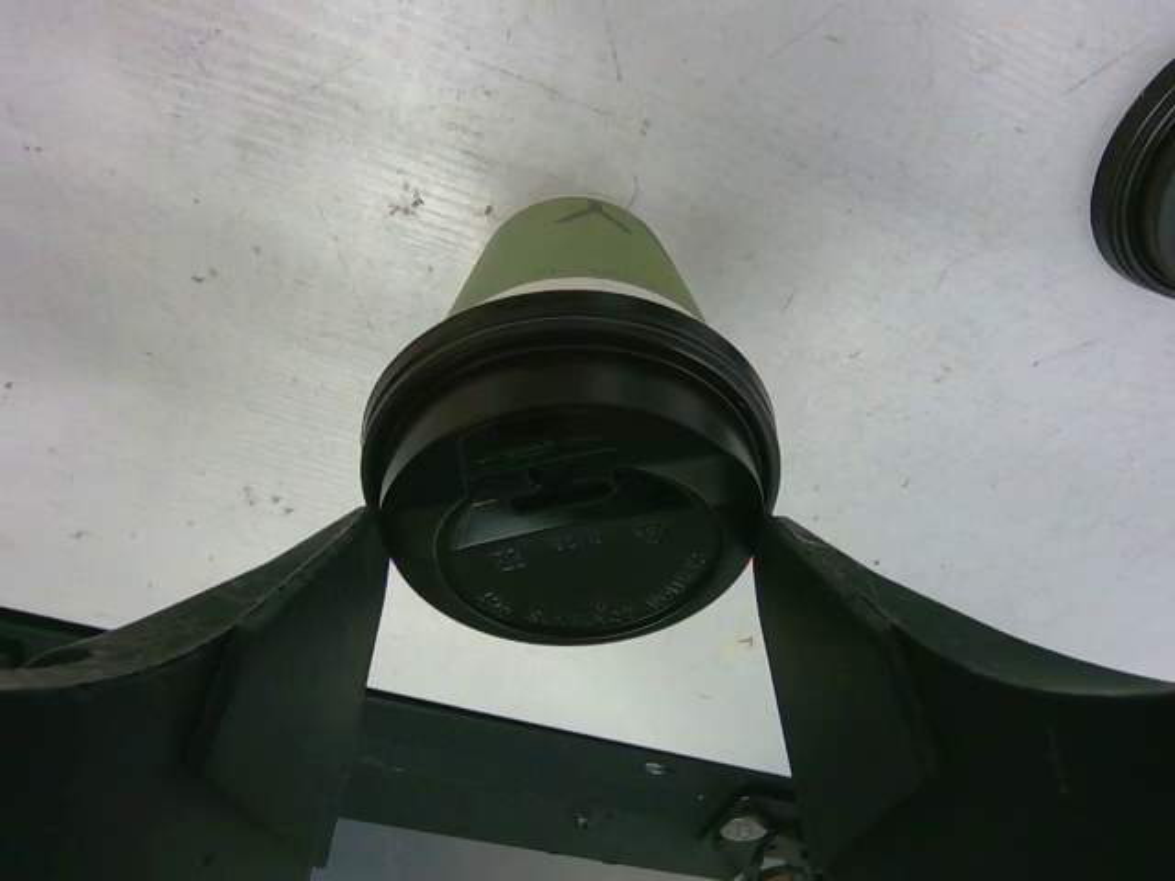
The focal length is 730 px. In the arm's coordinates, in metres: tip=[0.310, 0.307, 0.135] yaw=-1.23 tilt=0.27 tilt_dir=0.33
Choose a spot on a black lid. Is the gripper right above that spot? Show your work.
Black lid: pixel (573, 448)
Going straight down, the gripper lands at: (569, 529)
Offset right in the image ≈ 0.000 m
Offset up in the image ≈ 0.027 m
Image right, in the arm's axes = (cos(yaw), sin(yaw)) = (cos(-1.23), sin(-1.23)) = (0.334, -0.942)
Image up, in the arm's axes = (-sin(yaw), cos(yaw)) = (0.942, 0.334)
Move = offset right * image right + offset up * image up = 0.000 * (0.334, -0.942) + 0.027 * (0.942, 0.334) = (0.025, 0.009) m
Goal = tip + move = (0.310, 0.307) + (0.025, 0.009) = (0.335, 0.316) m
Length of the move = sqrt(0.025^2 + 0.009^2) = 0.027 m
Lined up (within 0.02 m)? 0.027 >= 0.02, so no
